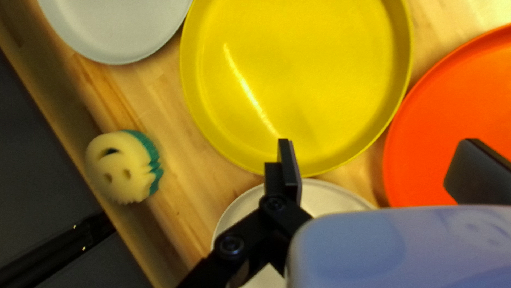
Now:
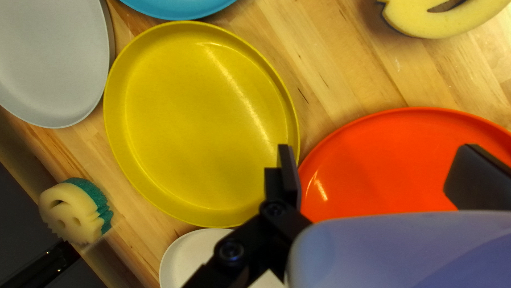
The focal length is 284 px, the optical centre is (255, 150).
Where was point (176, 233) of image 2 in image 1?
[235, 193]
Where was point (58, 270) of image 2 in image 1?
[83, 249]
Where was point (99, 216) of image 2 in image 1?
[151, 170]
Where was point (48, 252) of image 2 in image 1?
[74, 226]
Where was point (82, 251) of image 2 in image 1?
[118, 222]
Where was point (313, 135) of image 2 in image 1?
[419, 66]
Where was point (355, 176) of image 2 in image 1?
[466, 112]
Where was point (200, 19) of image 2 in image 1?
out of view
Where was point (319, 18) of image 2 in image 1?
out of view
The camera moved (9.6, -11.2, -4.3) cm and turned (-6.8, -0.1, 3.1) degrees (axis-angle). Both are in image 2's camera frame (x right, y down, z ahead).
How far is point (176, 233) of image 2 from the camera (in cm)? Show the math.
Same point in image 1: (235, 193)
Lens distortion: small
Without the rotation = (235, 193) rotated by (6.8, 0.1, -3.1) degrees = (237, 160)
Shift in y = 160 - 233 = -73 px
Pixels from centre = 160 - 150 = 10 px
Depth = (focal length * move down - pixels from centre * move ahead) / shift = (284 * (-11.2) - 10 * (-4.3)) / (-73) = (-3180.8 - (-43)) / (-73) = -3137.8 / (-73) = 43.0 cm
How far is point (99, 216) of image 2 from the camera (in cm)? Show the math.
Same point in image 1: (151, 170)
Lens distortion: small
Without the rotation = (151, 170) rotated by (6.8, 0.1, -3.1) degrees = (152, 142)
Shift in y = 142 - 216 = -74 px
Pixels from centre = 142 - 150 = -8 px
Depth = (focal length * move down - pixels from centre * move ahead) / shift = (284 * (-11.2) - (-8) * (-4.3)) / (-74) = (-3180.8 - 34.4) / (-74) = -3215.2 / (-74) = 43.4 cm
